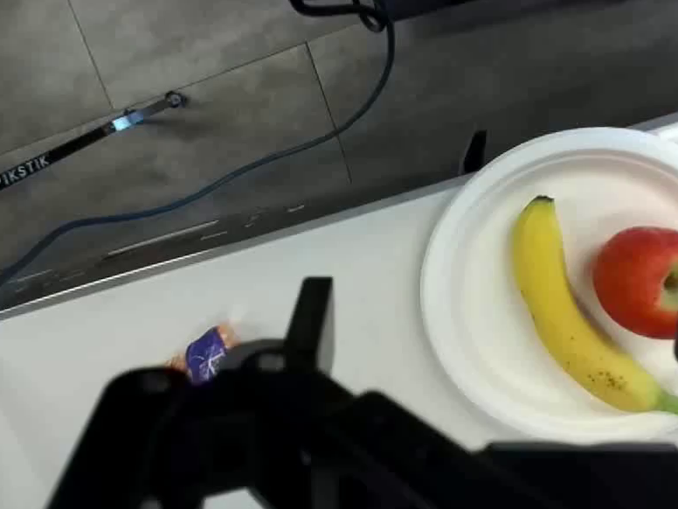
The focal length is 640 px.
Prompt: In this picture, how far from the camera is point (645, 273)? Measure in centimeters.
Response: Somewhere near 37.3 centimeters.

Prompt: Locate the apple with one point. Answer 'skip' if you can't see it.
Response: (647, 276)

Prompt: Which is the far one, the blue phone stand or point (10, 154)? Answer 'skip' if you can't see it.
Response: skip

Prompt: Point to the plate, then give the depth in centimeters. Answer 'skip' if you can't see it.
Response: (464, 364), 46.4 centimeters

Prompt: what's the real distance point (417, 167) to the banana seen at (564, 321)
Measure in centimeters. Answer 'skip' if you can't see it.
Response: roughly 97.2 centimeters

